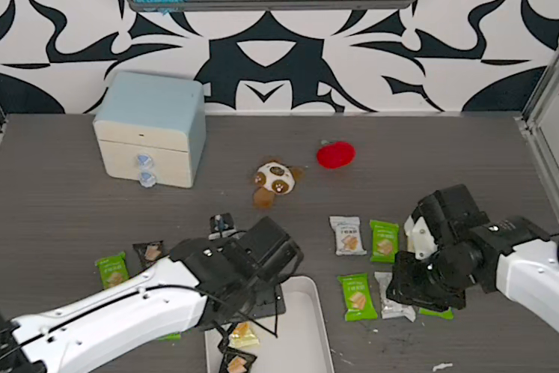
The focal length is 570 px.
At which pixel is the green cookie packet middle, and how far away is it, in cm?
(355, 287), 95.5 cm
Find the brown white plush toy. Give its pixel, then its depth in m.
(274, 177), 1.082 m
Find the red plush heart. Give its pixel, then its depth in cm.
(338, 155), 114.0 cm
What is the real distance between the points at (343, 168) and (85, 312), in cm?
73.9
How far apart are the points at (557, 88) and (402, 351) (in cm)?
66.4
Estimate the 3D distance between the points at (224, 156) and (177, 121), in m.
0.176
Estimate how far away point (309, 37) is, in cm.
113.4
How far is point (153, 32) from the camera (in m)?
1.115
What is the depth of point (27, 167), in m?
1.153
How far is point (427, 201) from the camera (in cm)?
72.1
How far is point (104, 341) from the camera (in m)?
0.483
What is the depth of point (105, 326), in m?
0.492
